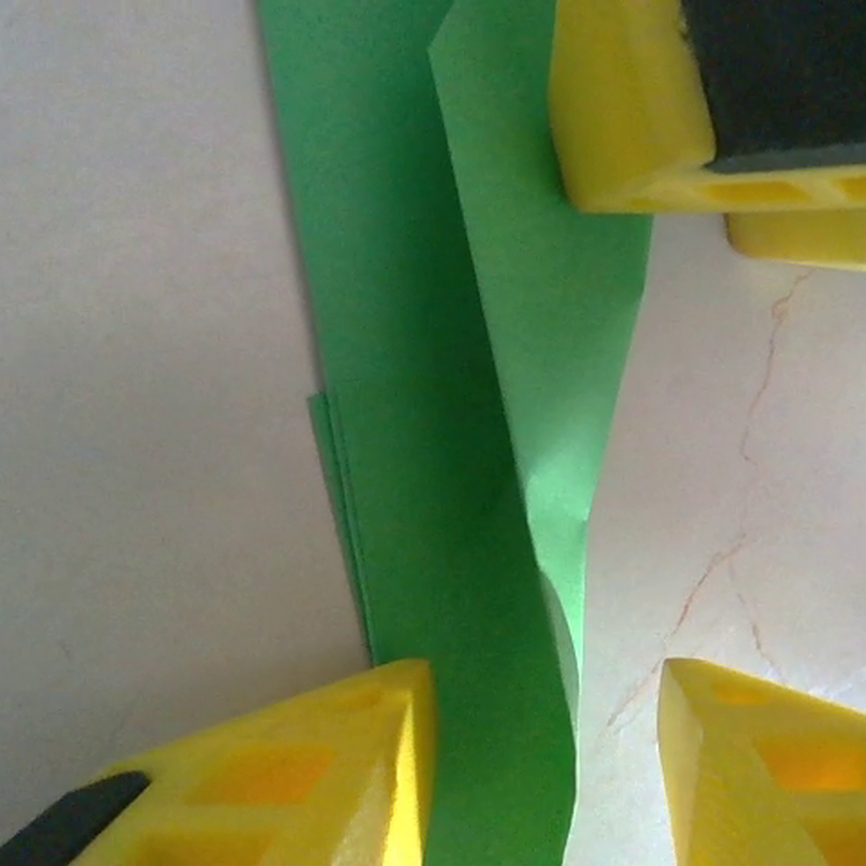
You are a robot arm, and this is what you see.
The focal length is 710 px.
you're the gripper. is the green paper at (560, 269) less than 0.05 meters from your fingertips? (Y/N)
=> N
